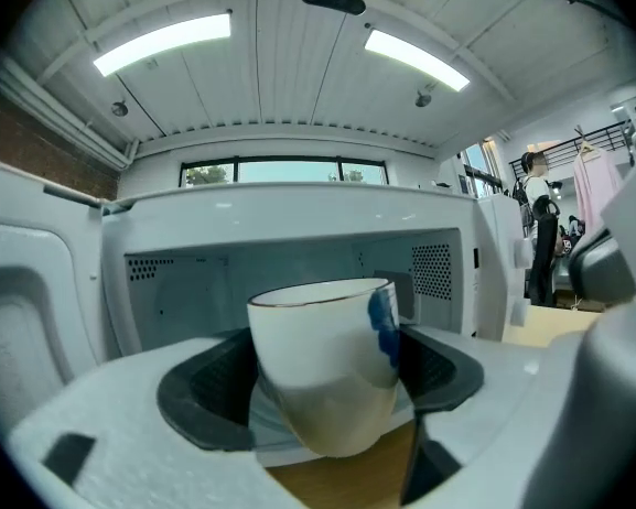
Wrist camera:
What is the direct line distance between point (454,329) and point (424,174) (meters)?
approximately 3.62 m

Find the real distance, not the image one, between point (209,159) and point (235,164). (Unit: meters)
approximately 0.41 m

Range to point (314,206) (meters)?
approximately 0.10 m

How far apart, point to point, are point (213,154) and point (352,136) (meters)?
approximately 2.13 m

